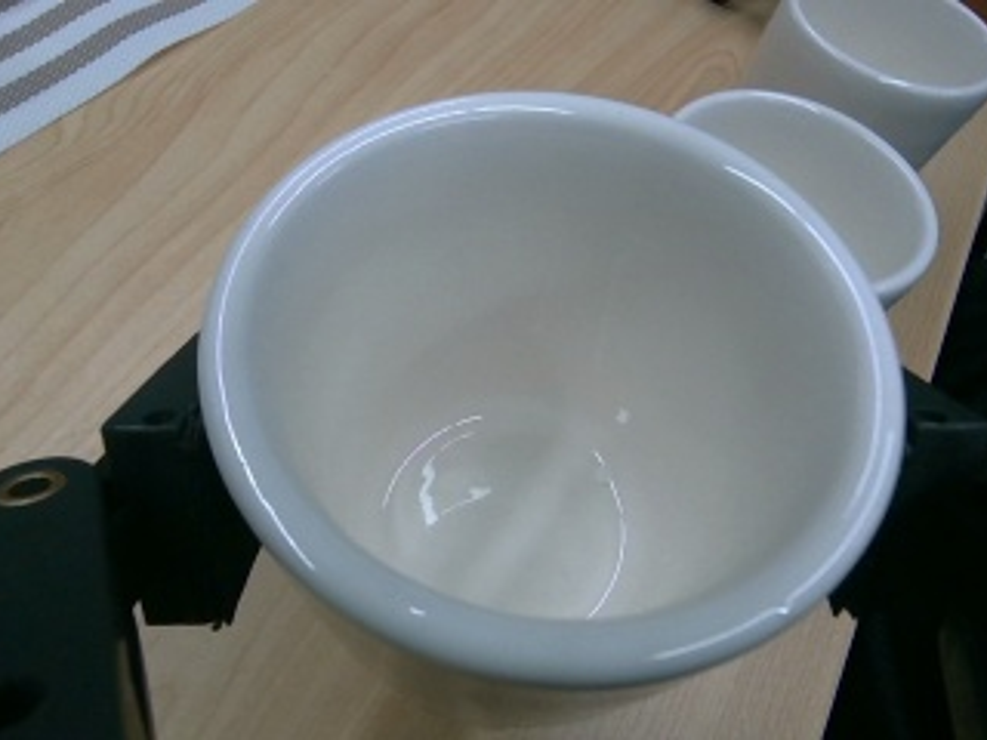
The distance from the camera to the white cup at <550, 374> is 4.8 inches.
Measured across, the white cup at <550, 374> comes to 3.1 inches.
